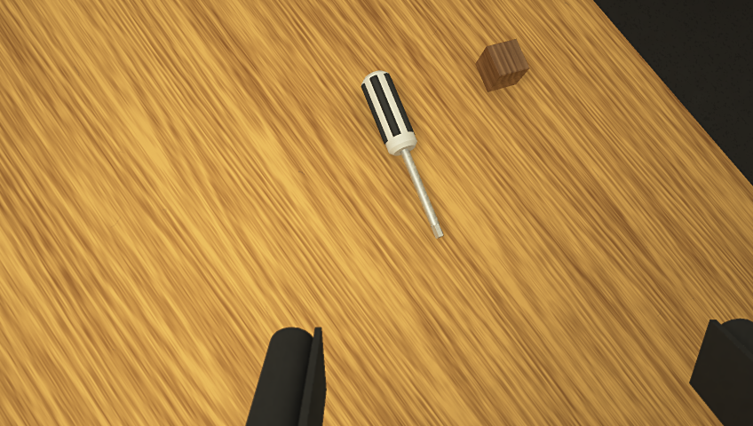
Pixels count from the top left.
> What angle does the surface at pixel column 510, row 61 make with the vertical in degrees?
90
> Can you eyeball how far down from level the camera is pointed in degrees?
73
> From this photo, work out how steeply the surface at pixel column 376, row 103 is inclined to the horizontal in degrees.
53
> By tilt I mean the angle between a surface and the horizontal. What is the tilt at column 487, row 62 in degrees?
89
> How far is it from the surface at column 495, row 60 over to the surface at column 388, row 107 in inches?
3.9
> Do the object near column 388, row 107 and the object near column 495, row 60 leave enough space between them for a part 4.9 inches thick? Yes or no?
no
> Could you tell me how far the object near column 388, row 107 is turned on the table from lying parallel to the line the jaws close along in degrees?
70
